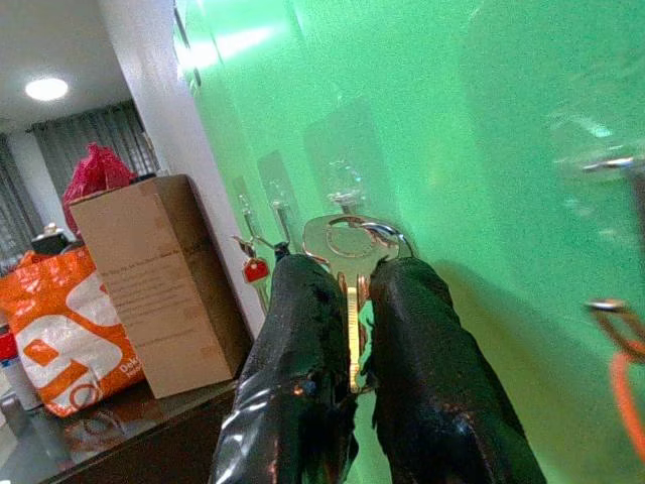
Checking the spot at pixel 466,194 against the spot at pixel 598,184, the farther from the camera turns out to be the spot at pixel 466,194.
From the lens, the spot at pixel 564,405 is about 78 mm away.
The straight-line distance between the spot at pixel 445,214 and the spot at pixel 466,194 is 9 mm.
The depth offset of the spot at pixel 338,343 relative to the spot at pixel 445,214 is -21 mm.
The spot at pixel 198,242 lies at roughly 768 mm from the camera.
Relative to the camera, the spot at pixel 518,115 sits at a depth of 67 mm.
